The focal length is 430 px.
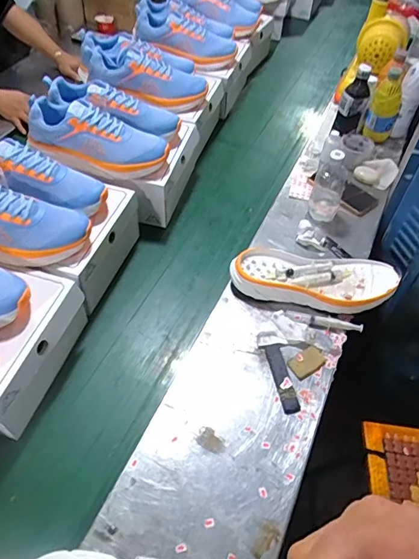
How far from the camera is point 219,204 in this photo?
1.079 meters

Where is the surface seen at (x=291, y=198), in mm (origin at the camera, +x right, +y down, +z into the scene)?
(202, -200, 1072)

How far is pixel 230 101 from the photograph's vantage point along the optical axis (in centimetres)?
133.9

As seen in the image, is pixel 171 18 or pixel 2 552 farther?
pixel 171 18

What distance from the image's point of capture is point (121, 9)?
1730 millimetres

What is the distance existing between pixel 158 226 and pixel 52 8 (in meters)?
1.259

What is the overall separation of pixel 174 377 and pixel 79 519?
249 mm

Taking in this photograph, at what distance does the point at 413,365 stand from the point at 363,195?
1.619ft

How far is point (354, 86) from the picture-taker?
1.266 metres

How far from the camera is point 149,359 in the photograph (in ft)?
2.545

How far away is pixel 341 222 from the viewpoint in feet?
3.290

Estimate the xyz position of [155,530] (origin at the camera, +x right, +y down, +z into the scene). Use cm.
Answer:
(-7.4, 33.9, 58.5)

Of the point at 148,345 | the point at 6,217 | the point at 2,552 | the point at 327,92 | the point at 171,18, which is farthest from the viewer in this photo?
the point at 327,92

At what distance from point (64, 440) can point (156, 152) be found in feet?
1.872

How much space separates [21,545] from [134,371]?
29.2 centimetres

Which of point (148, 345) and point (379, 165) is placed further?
point (379, 165)

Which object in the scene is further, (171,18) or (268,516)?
(171,18)

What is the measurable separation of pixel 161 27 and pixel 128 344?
3.232ft

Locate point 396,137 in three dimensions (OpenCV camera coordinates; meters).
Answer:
(0.544, -0.414, 1.261)

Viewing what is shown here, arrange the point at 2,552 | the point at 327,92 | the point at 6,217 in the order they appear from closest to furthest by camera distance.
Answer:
the point at 2,552 → the point at 6,217 → the point at 327,92

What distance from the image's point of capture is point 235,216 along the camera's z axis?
3.381ft

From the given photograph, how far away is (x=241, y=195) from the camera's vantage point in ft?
3.569

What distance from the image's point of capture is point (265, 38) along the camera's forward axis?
1.669m
